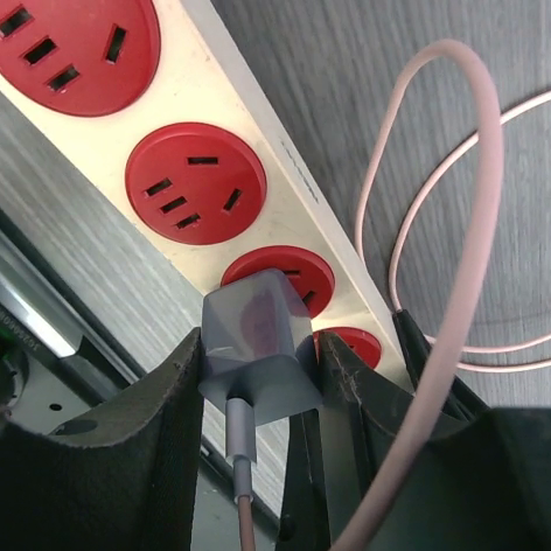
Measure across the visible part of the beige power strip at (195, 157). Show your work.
Actual span ~ 5.1 cm
Opposite edges: (132, 221), (262, 92)
Span in the image = sqrt((262 - 132)**2 + (221 - 92)**2) = 183 px
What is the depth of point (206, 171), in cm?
11.9
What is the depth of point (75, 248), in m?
0.185
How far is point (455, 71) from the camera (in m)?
0.157
